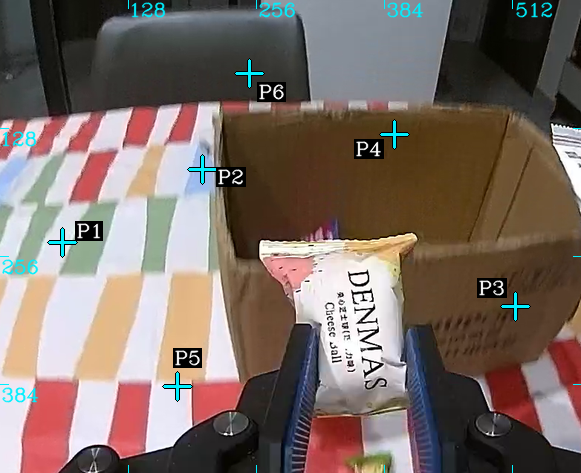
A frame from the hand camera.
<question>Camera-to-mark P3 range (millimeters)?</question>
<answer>approx. 247 mm</answer>
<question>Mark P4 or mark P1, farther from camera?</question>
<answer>mark P1</answer>
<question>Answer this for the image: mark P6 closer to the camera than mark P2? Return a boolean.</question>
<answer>false</answer>
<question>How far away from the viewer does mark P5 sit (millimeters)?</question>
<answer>approx. 316 mm</answer>
